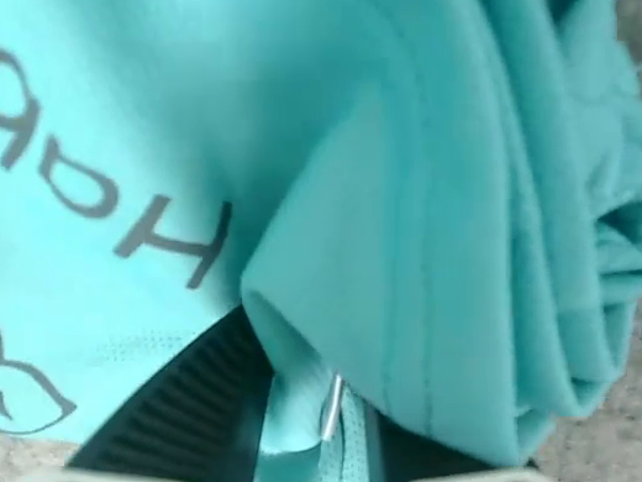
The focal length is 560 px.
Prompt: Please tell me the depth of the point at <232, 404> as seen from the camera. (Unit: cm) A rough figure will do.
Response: about 10 centimetres

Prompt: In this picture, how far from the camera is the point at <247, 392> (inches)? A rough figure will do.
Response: about 4 inches

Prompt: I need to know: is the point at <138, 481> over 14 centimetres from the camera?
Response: nope

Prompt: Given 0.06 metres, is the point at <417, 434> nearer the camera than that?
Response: nope

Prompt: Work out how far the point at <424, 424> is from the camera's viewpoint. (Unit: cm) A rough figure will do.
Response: about 9 centimetres

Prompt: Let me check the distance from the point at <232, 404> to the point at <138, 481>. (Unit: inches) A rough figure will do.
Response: about 1 inch

